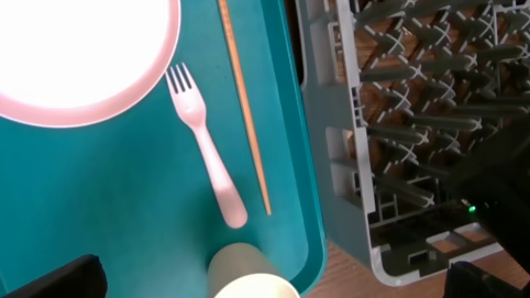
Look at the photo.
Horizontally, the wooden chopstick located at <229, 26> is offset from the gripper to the left.
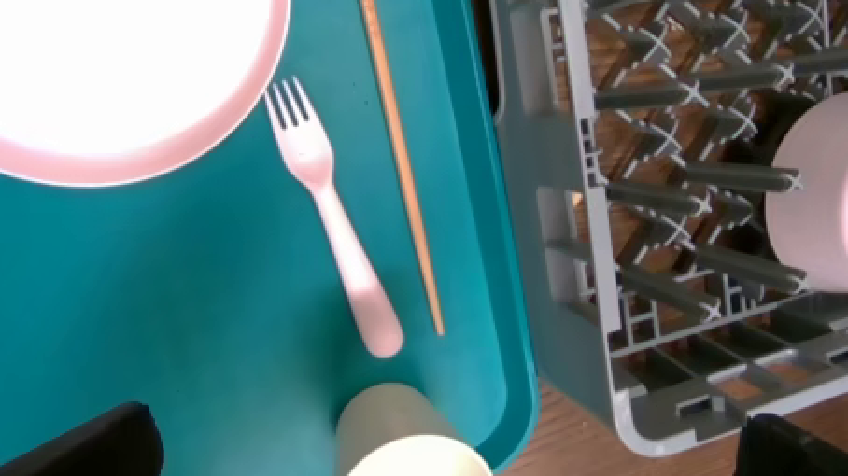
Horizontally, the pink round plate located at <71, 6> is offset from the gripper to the left.
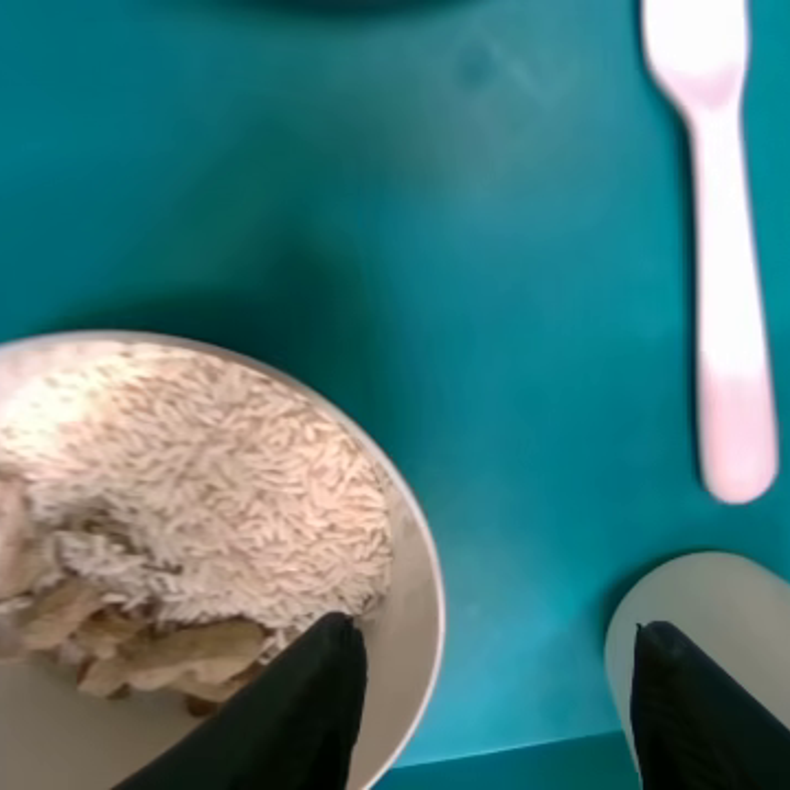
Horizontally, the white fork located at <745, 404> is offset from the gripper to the right.
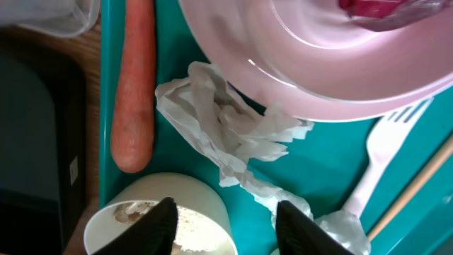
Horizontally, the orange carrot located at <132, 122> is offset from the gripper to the left.
